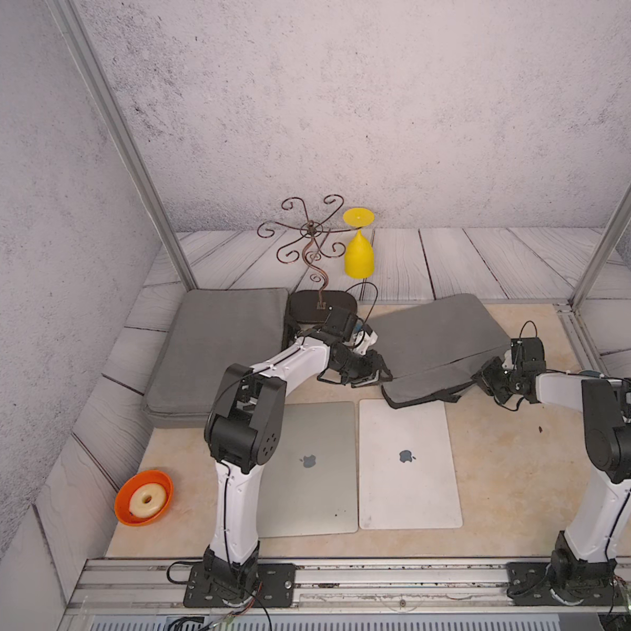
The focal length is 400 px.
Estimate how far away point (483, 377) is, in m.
0.927
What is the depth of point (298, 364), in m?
0.645
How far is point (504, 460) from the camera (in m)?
0.909
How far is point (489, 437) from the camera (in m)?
0.947
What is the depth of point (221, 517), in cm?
61.1
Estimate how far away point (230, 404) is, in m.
0.563
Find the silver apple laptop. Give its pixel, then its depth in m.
(328, 468), 0.886 m
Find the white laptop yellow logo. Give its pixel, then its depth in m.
(408, 478), 0.870 m
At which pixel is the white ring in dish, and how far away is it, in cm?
(141, 509), 80.9 cm
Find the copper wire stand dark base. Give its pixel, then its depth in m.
(319, 306), 1.188 m
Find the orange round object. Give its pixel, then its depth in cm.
(143, 496), 82.0 cm
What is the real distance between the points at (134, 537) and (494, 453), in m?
0.788
